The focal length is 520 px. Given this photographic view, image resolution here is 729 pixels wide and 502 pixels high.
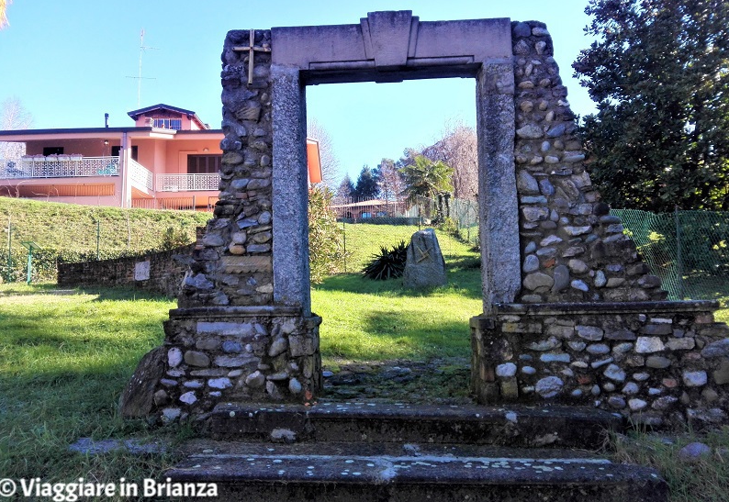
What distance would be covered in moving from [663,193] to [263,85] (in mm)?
8149

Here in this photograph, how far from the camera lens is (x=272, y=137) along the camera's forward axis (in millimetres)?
4149

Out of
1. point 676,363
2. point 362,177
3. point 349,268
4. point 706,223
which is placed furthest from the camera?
point 362,177

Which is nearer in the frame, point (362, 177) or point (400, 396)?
point (400, 396)

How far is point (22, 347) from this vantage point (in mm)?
5932

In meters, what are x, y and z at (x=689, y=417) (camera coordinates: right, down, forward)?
(2.28, 1.17, 3.64)

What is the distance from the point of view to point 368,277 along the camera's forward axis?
1436 centimetres

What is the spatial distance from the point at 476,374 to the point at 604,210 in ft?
5.29

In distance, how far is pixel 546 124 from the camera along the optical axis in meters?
4.06

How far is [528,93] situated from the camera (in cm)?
411

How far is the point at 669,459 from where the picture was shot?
10.3 ft

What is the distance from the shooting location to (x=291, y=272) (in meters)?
4.08

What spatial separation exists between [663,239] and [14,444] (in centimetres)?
905

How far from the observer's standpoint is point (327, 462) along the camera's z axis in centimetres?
316

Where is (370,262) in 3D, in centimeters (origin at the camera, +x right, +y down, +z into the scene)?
(17, 34, 1481)

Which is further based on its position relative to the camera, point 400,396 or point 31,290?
point 31,290

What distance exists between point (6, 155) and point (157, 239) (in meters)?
22.1

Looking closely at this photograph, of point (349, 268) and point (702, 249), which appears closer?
point (702, 249)

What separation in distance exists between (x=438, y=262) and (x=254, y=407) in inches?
360

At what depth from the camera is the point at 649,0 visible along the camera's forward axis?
991 centimetres

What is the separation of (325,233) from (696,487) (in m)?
10.6

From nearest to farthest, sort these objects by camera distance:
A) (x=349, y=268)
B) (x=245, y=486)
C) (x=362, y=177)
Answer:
(x=245, y=486), (x=349, y=268), (x=362, y=177)

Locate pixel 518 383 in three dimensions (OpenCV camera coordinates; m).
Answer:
(1.13, 0.97, 3.80)
